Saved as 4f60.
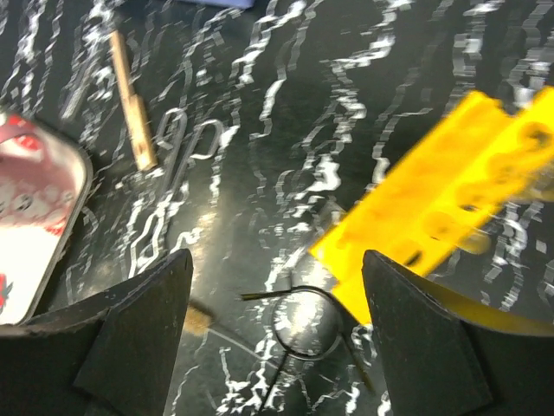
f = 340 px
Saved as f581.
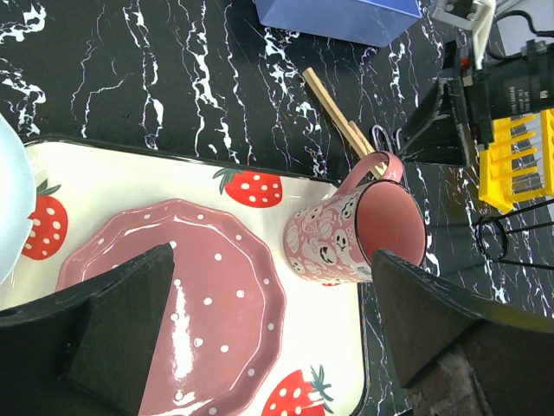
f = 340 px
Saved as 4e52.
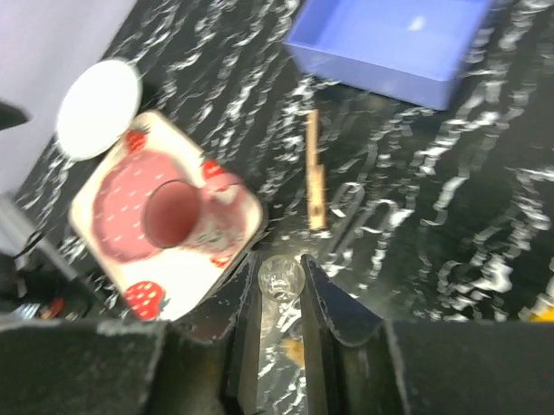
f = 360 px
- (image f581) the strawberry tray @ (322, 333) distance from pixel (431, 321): 292 mm.
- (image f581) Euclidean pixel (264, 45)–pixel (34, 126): 270 mm.
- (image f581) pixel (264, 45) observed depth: 417 mm.
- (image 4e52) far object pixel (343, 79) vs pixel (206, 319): Pixel (343, 79).
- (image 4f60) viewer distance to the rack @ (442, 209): 262 mm.
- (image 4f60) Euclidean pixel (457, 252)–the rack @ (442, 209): 108 mm.
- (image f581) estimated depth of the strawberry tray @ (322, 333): 366 mm.
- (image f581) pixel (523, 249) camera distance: 610 mm.
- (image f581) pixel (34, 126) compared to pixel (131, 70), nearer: Pixel (34, 126).
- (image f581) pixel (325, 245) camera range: 300 mm.
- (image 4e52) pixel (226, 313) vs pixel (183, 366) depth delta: 43 mm.
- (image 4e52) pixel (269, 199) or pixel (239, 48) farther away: Pixel (239, 48).
